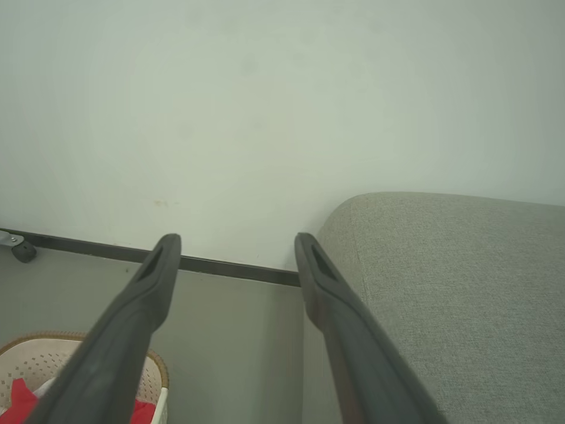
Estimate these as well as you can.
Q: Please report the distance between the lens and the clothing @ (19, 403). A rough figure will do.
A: 36 cm
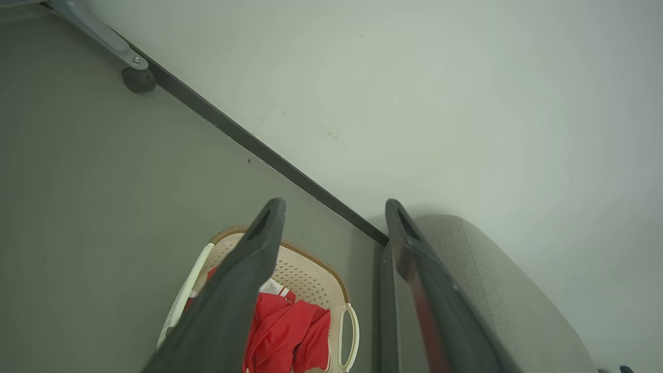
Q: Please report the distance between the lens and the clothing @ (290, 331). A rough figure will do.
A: 40 cm
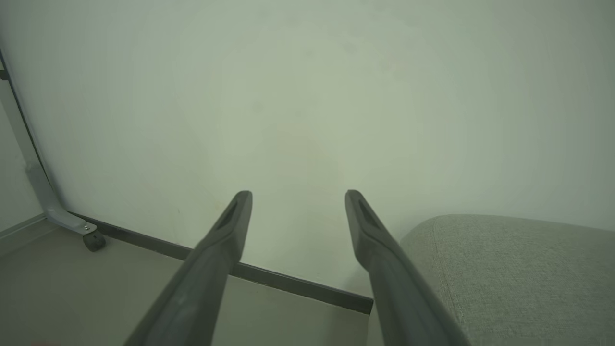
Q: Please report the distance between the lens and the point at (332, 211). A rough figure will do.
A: 44 cm
